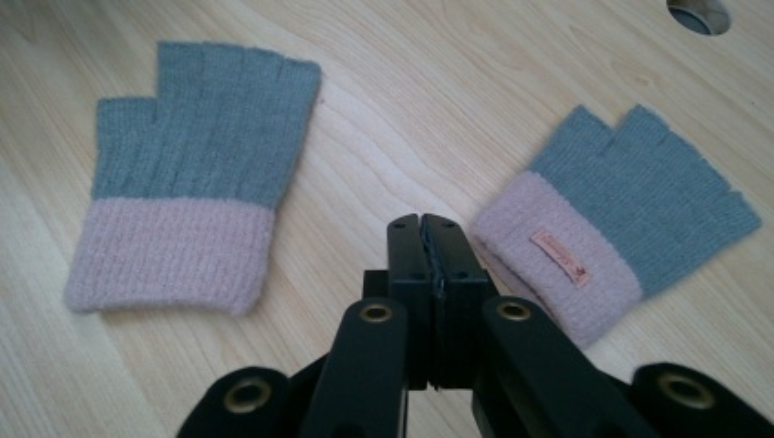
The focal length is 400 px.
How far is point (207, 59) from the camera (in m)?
0.226
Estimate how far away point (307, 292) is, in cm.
18.9
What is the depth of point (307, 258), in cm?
19.6
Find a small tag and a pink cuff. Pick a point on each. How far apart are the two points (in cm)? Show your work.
Small tag: pixel (544, 239), depth ~ 19.4 cm
Pink cuff: pixel (170, 250), depth ~ 17.9 cm
Gap in the image plane ~ 17.5 cm
Depth gap = 19.4 - 17.9 = 1.5 cm
Total distance = sqrt(gap in the image plane**2 + depth gap**2) = sqrt(17.5**2 + 1.5**2) = 17.6 cm
